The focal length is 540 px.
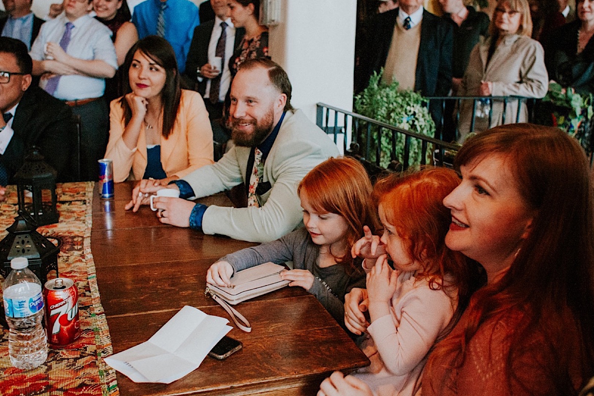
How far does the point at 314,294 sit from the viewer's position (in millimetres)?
1472

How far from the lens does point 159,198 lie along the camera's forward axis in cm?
206

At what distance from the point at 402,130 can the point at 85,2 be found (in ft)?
9.09

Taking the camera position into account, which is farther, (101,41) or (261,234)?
(101,41)

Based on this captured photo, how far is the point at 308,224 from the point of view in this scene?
1.65 metres

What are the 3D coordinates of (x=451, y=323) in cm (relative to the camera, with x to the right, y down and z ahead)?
(36, 29, 127)

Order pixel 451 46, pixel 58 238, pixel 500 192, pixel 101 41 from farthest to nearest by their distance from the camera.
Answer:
1. pixel 451 46
2. pixel 101 41
3. pixel 58 238
4. pixel 500 192

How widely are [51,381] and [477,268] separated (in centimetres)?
95

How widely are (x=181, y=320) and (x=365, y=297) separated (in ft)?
1.61

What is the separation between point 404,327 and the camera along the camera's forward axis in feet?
4.06

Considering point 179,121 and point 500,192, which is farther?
point 179,121

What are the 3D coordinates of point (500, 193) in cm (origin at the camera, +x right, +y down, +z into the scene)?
(38, -1, 104)

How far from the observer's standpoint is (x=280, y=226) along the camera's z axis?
1.89 m

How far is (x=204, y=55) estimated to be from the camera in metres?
4.40

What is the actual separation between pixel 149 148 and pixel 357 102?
1.97 m

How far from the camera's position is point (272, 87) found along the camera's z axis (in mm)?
2193

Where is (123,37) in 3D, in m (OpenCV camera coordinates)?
(-1.33, -1.23, 4.10)

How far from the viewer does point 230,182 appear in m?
2.54

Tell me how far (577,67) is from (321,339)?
164 inches

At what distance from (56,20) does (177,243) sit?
3082mm

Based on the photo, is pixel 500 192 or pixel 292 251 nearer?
pixel 500 192

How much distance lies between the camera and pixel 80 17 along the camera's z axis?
153 inches

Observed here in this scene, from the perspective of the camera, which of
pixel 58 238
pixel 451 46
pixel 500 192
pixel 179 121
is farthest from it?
pixel 451 46
